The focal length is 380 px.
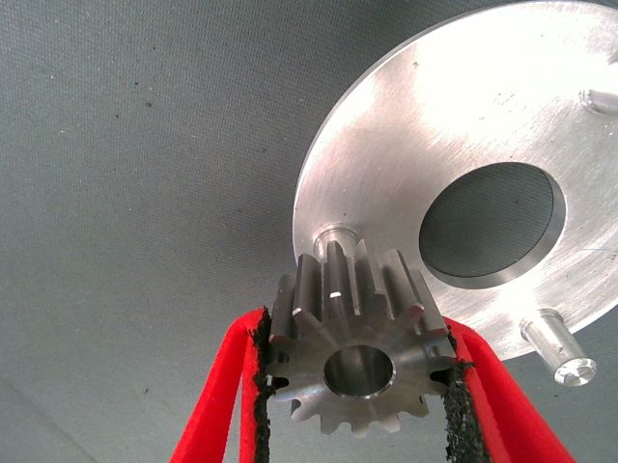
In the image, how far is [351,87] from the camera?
0.350ft

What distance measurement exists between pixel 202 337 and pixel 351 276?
95mm

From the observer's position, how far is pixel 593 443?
0.674 feet

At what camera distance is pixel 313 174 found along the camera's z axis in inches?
4.59

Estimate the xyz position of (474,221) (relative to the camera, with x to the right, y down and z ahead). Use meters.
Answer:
(0.056, -0.005, 0.132)

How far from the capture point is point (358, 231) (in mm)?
127

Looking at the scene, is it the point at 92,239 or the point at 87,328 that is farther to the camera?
the point at 87,328

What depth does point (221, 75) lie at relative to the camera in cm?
10.6

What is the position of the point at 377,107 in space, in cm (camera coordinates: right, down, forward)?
(1.8, -3.7, 10.7)

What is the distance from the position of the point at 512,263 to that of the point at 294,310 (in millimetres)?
104

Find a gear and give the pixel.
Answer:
(351,352)

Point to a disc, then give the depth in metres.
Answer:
[463,124], 0.110 metres

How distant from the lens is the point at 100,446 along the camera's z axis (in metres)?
0.193

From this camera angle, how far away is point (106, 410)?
178mm

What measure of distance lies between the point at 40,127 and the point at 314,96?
8.3cm

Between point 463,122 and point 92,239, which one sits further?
point 92,239

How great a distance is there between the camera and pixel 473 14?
0.097 metres

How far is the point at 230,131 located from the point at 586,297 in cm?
14.6

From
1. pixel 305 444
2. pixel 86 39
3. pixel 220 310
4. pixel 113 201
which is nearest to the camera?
pixel 86 39
